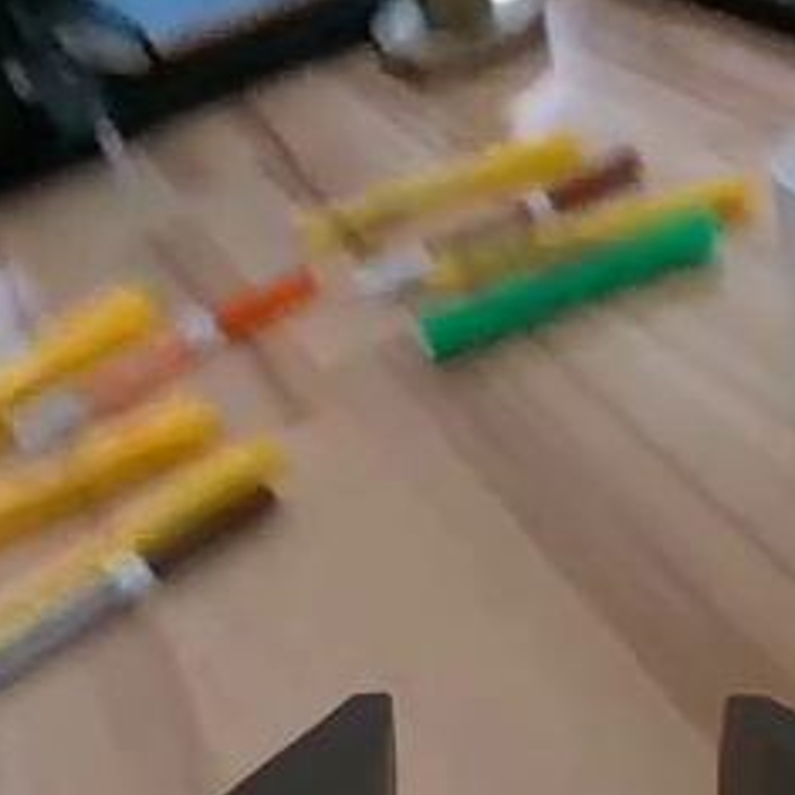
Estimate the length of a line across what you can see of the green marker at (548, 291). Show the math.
Actual size ≈ 12.2 cm
Opposite edges: (420, 340), (720, 226)
Size in pixels = sqrt((720 - 420)^2 + (340 - 226)^2) = 321 px
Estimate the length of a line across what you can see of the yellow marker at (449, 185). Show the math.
Actual size ≈ 13.2 cm
Opposite edges: (299, 232), (577, 145)
Size in pixels = sqrt((577 - 299)^2 + (232 - 145)^2) = 291 px
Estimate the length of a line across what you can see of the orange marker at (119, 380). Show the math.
Actual size ≈ 13.6 cm
Opposite edges: (14, 440), (309, 274)
Size in pixels = sqrt((309 - 14)^2 + (440 - 274)^2) = 338 px
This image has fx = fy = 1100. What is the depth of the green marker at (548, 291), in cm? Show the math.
Depth = focal length * actual size / size in pixels = 1100 * 12.2 / 321 = 41.8 cm
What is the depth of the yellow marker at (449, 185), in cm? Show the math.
Depth = focal length * actual size / size in pixels = 1100 * 13.2 / 291 = 49.9 cm
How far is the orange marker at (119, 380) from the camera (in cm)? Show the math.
Depth = focal length * actual size / size in pixels = 1100 * 13.6 / 338 = 44.3 cm
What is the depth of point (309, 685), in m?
0.307
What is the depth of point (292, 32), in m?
0.656
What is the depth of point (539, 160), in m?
0.496
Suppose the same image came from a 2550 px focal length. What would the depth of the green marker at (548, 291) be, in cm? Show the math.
Depth = focal length * actual size / size in pixels = 2550 * 12.2 / 321 = 96.9 cm
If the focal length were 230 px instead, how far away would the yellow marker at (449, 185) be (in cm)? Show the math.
Depth = focal length * actual size / size in pixels = 230 * 13.2 / 291 = 10.4 cm
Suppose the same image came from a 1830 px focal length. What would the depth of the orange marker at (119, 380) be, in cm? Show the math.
Depth = focal length * actual size / size in pixels = 1830 * 13.6 / 338 = 73.6 cm
